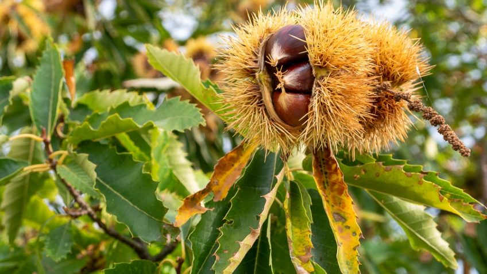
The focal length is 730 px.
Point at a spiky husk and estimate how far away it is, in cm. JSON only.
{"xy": [249, 85], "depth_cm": 37.8}
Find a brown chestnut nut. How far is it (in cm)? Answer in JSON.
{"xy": [286, 46], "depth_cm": 36.2}
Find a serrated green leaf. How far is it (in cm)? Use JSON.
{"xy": [138, 120], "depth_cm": 44.1}
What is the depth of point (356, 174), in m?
0.39
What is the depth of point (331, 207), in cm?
36.3
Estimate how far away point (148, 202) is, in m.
0.39
